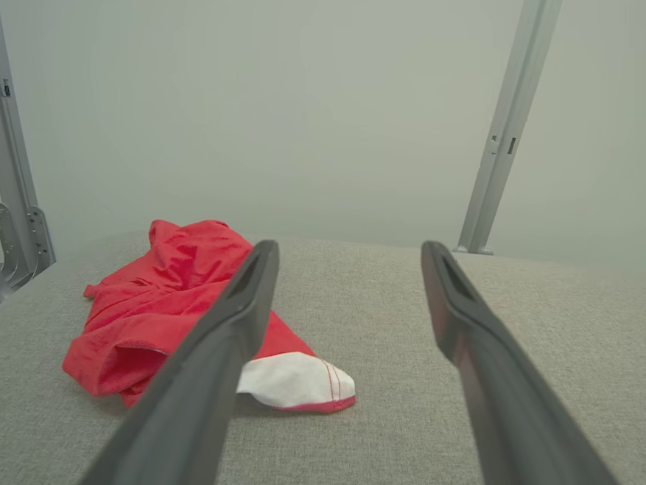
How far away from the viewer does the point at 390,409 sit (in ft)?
0.860

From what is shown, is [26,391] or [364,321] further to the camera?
[364,321]

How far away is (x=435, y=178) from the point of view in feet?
2.512

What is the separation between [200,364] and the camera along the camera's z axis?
68mm

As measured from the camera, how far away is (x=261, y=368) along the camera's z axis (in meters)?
0.239

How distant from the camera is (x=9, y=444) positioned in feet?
0.731

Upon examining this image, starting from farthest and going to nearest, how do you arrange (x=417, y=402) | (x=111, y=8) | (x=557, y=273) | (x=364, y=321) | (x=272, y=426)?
1. (x=111, y=8)
2. (x=557, y=273)
3. (x=364, y=321)
4. (x=417, y=402)
5. (x=272, y=426)

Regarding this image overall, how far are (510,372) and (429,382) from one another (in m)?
0.242

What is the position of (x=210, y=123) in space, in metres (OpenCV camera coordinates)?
(-0.226, -0.240, 0.722)

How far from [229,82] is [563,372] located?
0.691 metres

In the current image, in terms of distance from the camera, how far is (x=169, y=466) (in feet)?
0.180

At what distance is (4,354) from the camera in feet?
0.944

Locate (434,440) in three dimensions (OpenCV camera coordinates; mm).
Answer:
(76, 135, 243)

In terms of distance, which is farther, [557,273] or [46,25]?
[46,25]

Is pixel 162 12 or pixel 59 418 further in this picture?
pixel 162 12

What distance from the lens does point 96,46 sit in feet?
2.171

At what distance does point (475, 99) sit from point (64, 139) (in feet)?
2.755

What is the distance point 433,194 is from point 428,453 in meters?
0.624

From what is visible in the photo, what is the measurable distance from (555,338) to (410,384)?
0.172 m

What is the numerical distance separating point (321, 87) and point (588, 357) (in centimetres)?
60.3

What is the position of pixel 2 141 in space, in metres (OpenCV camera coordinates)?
(-0.655, -0.207, 0.729)

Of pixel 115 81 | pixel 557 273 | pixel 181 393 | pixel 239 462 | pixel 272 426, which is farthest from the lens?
pixel 115 81

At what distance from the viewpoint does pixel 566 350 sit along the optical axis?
1.077 feet
